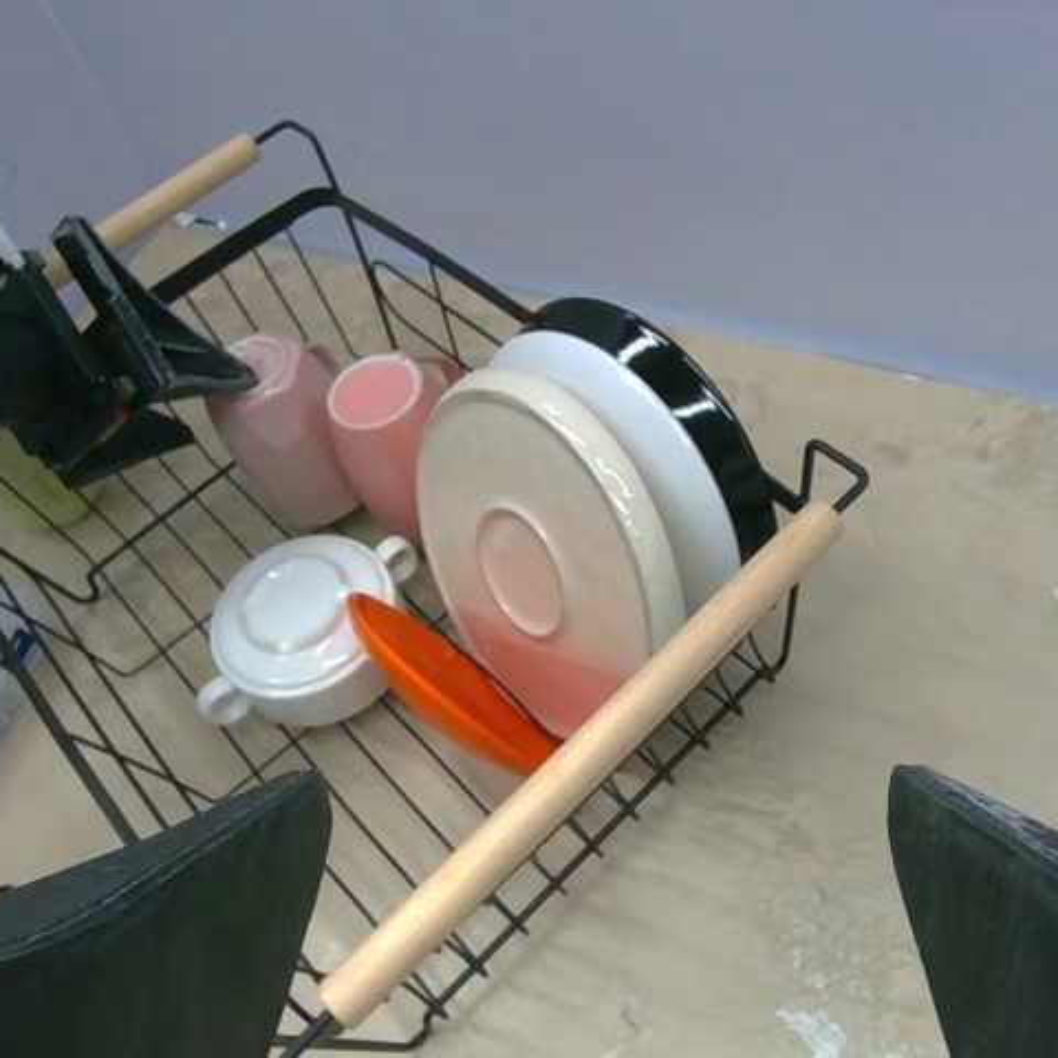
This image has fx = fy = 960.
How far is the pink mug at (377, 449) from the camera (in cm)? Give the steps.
True span ≈ 9.3 cm
Edge pixels: (364, 503), (402, 354)
Apparent span = √((402 - 364)² + (503 - 354)²) = 154 px
Depth = focal length × true span / apparent span = 960 × 9.3 / 154 = 58.0 cm
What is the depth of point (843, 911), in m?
0.48
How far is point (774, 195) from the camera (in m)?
0.62
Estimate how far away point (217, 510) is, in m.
0.68
